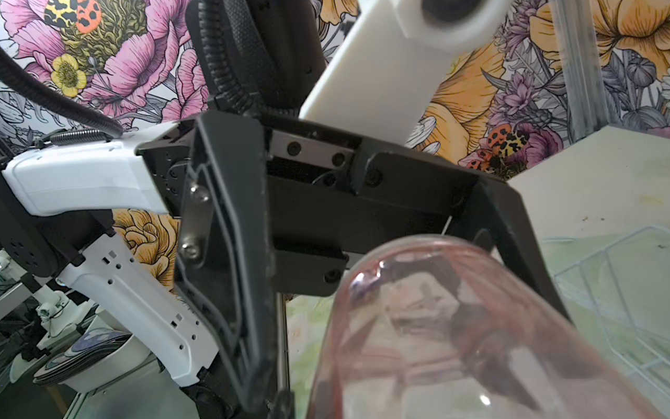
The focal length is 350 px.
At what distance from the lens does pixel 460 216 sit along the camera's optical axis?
0.163 metres

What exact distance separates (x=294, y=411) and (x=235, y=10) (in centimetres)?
17.4

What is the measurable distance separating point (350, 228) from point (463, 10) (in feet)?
0.290

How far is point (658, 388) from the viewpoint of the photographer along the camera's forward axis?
35.2cm

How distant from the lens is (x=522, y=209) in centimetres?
14.8

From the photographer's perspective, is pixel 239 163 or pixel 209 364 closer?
pixel 239 163

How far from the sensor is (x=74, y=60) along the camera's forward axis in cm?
56.6

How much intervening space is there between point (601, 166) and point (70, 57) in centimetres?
91.5

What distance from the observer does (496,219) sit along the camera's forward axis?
0.142 meters

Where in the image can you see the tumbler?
(466, 393)

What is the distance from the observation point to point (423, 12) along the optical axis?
0.117 meters

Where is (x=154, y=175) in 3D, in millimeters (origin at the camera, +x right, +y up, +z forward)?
(-131, 23, 242)

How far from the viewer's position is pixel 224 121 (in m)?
0.114

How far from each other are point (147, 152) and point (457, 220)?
8.05 inches

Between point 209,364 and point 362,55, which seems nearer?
point 362,55

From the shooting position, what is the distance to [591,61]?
70.0 cm

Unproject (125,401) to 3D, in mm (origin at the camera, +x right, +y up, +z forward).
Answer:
(-446, -380, 709)

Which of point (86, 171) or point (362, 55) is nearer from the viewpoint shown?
point (362, 55)
